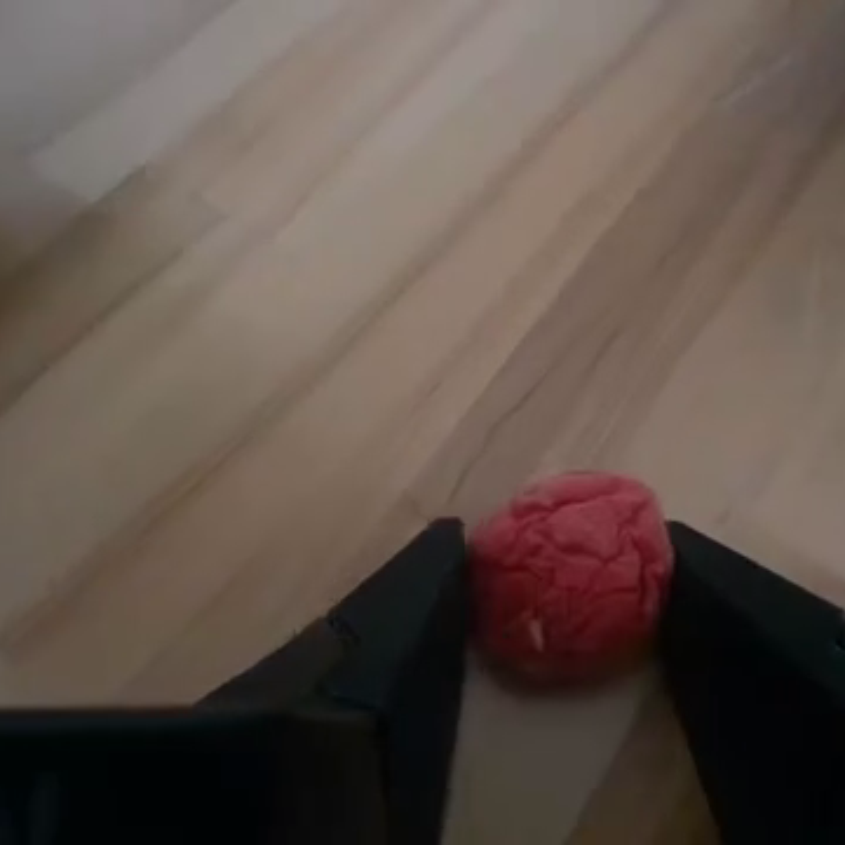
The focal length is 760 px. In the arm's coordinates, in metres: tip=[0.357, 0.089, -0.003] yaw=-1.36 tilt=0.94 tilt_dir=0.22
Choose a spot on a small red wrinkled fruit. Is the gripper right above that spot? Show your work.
Small red wrinkled fruit: pixel (571, 576)
Where the gripper would land: (559, 562)
Error right in the picture ≈ 0.000 m
Error up in the picture ≈ -0.007 m
Picture right, in the arm's axes = (cos(yaw), sin(yaw)) = (cos(-1.36), sin(-1.36)) = (0.209, -0.978)
Picture up, in the arm's axes = (-sin(yaw), cos(yaw)) = (0.978, 0.209)
Move = error right * picture right + error up * picture up = 0.000 * (0.209, -0.978) + (-0.007) * (0.978, 0.209) = (-0.007, -0.001) m
Target = tip + move = (0.357, 0.089) + (-0.007, -0.001) = (0.350, 0.088) m
Distance to move = sqrt((-0.007)^2 + (-0.001)^2) = 0.007 m
Lined up (within 0.02 m)? 0.007 < 0.02, so yes
